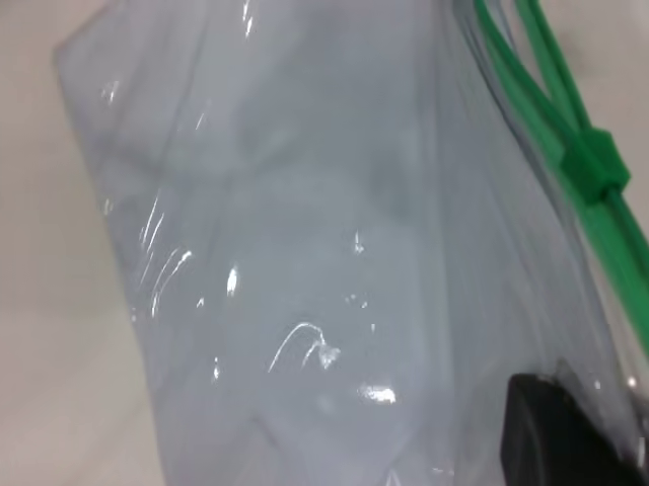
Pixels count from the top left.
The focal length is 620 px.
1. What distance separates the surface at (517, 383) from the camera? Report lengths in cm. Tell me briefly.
11.9 cm or so.
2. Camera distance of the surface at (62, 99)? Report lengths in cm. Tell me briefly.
Close to 33.6 cm.
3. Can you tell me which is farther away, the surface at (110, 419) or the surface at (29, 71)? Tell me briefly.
The surface at (29, 71), it's more distant.
